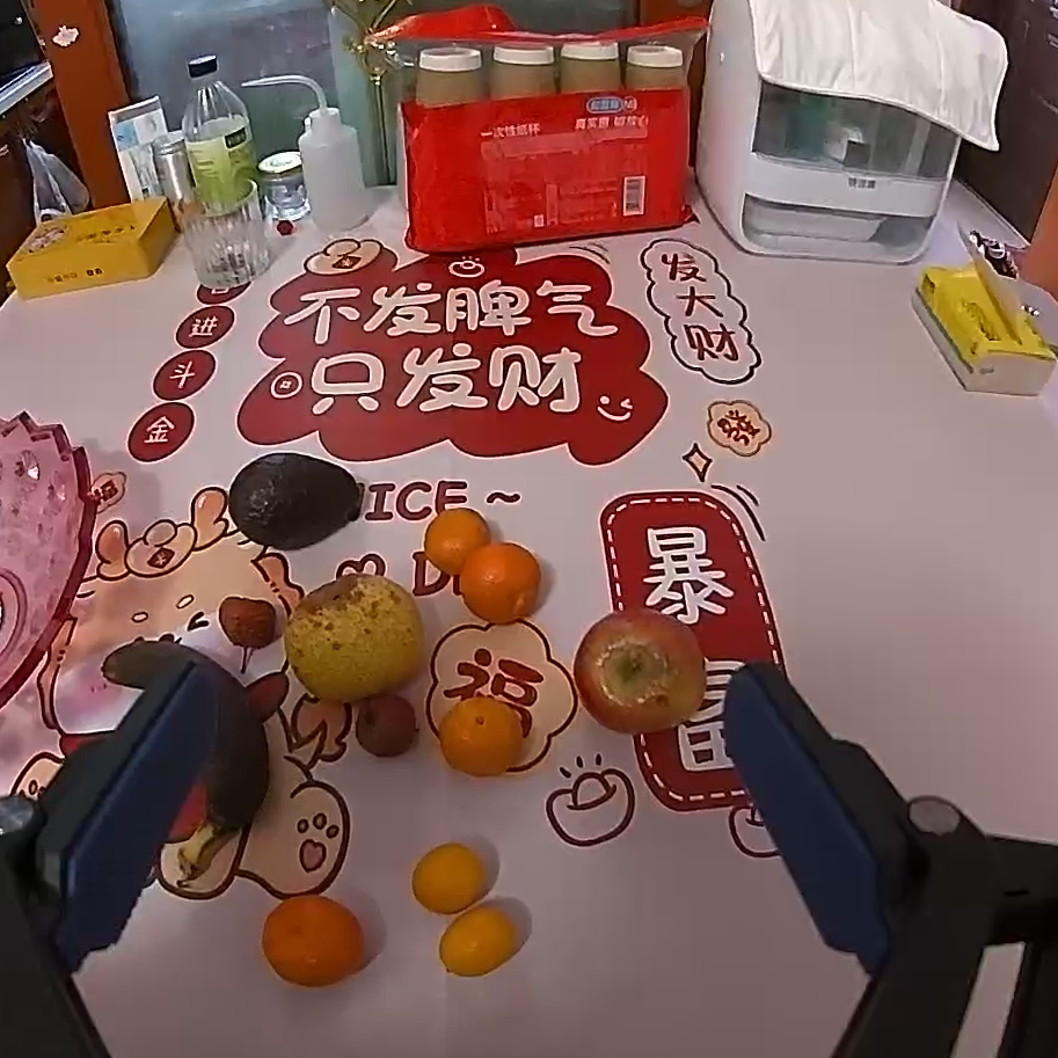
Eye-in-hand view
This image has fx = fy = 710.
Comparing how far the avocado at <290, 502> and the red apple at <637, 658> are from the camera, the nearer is the red apple.
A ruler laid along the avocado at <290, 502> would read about eight centimetres.
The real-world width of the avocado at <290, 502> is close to six centimetres.
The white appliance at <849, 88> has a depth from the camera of forty-eight centimetres.
